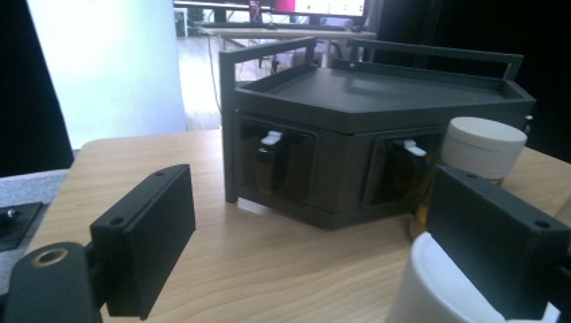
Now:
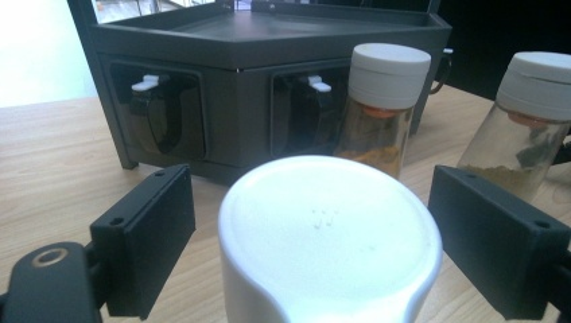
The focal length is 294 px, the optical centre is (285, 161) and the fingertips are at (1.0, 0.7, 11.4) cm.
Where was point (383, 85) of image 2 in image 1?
[479, 157]
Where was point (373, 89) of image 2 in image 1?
[470, 160]
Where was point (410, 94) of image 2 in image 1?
[503, 167]
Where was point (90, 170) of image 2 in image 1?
[197, 200]
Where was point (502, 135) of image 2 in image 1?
out of view
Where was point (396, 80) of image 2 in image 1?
[492, 154]
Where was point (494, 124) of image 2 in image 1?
out of view
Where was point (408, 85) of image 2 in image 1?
[503, 159]
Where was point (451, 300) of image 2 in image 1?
out of view
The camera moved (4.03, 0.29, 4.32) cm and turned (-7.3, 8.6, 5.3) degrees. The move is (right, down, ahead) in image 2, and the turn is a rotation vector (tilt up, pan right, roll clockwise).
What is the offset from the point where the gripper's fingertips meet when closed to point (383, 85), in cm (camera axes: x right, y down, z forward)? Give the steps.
Match in image 1: (479, 157)
Lens distortion: small, but there's too little parallax to triangulate reliably
Depth ≈ 14.9 cm
Right of the camera = (x - centre x) * depth / focal length = (383 - 285) * 14.9 / 294 = 5.0 cm
Down from the camera = (y - centre y) * depth / focal length = (85 - 161) * 14.9 / 294 = -3.9 cm
From the fingertips = (right, down, depth) - fingertips = (5.0, -3.9, 14.9) - (1.0, 0.7, 11.4) = (4.0, -4.6, 3.5) cm
Would the fingertips close on that exact spot? no
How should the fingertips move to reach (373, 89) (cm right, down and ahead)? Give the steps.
Match in image 1: (470, 160)
Lens distortion: small
Without the rotation = (470, 160) rotated by (7.3, -8.6, -5.3) degrees = (413, 110)
Parallax in x = 413 - 373 = 40 px
Pixels from centre = 413 - 285 = 128 px
Depth = (focal length * move right - pixels from centre * move ahead) / parallax = (294 * 4.03 - 128 * 4.32) / 40 = (1184.82 - 552.96) / 40 = 631.86 / 40 = 15.8 cm
Right of the camera = (x - centre x) * depth / focal length = (373 - 285) * 15.8 / 294 = 4.7 cm
Down from the camera = (y - centre y) * depth / focal length = (89 - 161) * 15.8 / 294 = -3.9 cm
From the fingertips = (right, down, depth) - fingertips = (4.7, -3.9, 15.8) - (1.0, 0.7, 11.4) = (3.7, -4.6, 4.4) cm
Would the fingertips close on that exact spot? no
